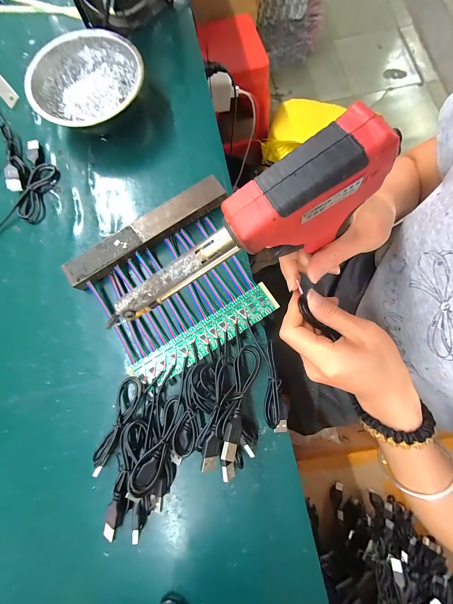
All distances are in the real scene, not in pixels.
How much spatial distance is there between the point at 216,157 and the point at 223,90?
0.295m

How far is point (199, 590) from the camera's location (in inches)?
7.66

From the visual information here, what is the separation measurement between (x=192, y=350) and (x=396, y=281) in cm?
23.0

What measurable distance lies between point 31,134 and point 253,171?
83.6 centimetres

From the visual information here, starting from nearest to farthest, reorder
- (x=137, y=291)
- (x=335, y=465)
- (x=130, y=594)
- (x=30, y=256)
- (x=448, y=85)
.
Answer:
(x=137, y=291)
(x=130, y=594)
(x=30, y=256)
(x=335, y=465)
(x=448, y=85)

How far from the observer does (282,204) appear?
0.344 feet

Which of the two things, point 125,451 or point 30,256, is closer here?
point 125,451

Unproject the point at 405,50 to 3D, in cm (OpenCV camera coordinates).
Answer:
(81.2, -114.0, 100.5)

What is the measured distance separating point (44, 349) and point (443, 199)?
42.5 centimetres

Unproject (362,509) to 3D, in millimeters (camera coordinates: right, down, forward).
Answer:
(274, 418, 446)

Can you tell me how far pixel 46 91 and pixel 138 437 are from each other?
1.339 feet

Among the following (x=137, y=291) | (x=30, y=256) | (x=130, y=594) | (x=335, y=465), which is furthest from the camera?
(x=335, y=465)

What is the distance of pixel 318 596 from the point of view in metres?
0.192

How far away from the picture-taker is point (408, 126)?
1.053 meters

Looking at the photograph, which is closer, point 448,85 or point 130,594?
point 130,594

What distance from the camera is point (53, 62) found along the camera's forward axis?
0.885 ft

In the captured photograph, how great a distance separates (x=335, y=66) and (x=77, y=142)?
59.44 inches

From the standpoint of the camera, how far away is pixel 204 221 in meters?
0.251

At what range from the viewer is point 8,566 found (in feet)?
0.663

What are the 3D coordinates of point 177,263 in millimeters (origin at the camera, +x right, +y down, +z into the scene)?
(-28, -22, 128)

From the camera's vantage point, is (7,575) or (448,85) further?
(448,85)

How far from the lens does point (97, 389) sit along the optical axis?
226 mm

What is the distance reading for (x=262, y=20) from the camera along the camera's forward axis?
0.964 m
